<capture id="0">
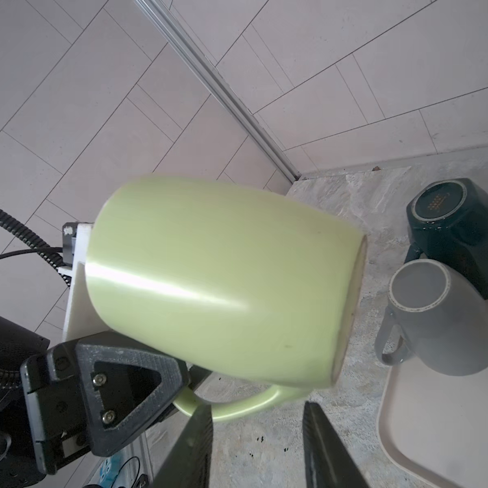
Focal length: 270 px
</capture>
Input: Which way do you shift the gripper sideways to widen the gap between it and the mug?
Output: left
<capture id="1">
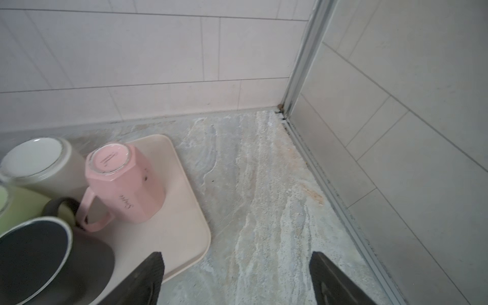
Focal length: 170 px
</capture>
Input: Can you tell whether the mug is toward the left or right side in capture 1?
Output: left
